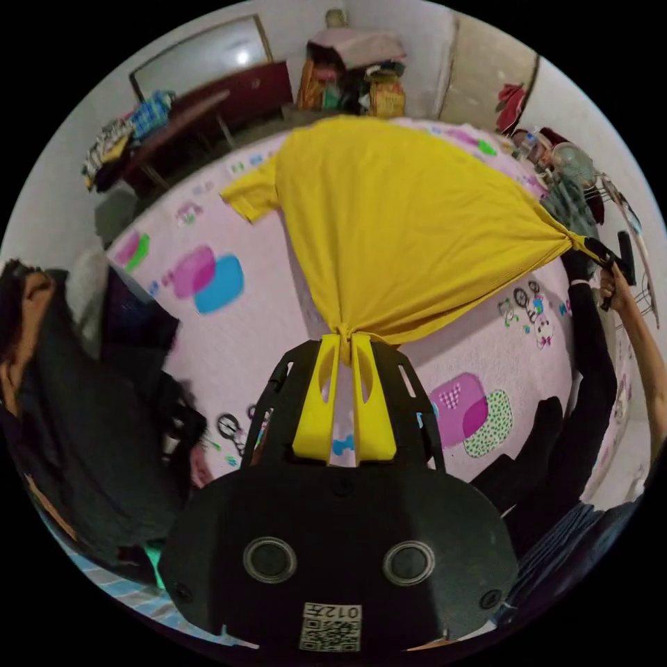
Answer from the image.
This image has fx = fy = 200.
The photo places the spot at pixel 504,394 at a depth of 27.7 cm.
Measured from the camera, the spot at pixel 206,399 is 30.5 cm away.
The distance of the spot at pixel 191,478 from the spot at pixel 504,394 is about 58.6 cm.
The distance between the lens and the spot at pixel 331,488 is 4.6 cm.
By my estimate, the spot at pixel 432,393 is 28.6 cm from the camera.
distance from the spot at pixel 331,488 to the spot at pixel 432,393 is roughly 29.1 cm
